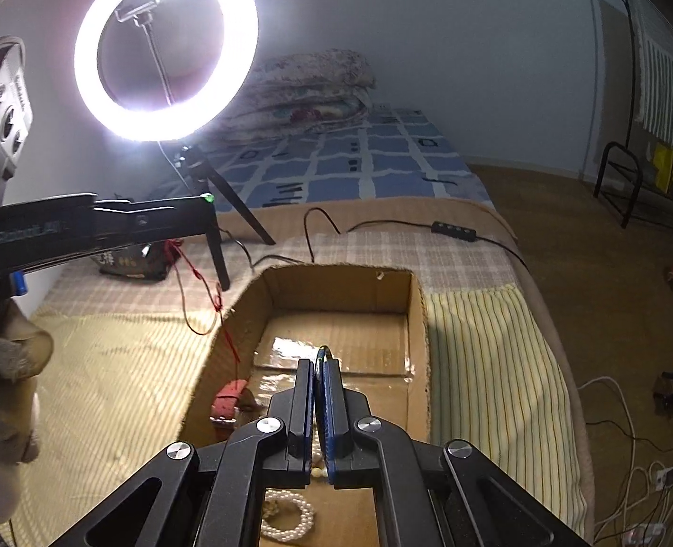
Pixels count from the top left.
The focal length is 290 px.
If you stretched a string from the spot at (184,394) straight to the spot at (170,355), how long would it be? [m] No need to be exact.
My estimate is 0.06 metres.
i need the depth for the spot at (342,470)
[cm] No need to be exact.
It's about 6 centimetres away.
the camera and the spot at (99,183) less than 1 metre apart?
Yes
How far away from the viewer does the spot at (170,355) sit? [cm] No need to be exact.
Estimated at 30 centimetres.
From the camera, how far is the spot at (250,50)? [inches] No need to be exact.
Approximately 9 inches.
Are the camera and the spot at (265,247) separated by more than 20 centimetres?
Yes
